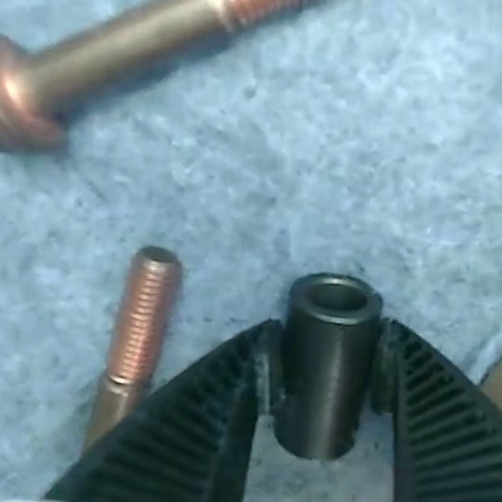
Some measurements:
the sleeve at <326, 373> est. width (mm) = 18
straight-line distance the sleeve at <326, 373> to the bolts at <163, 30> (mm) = 66
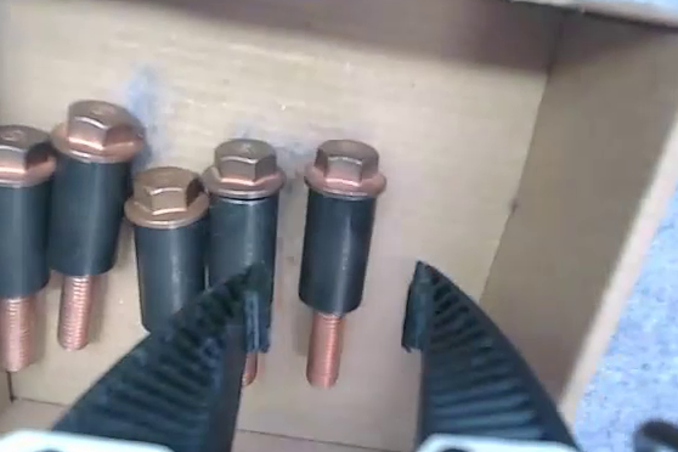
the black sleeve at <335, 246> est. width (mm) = 17
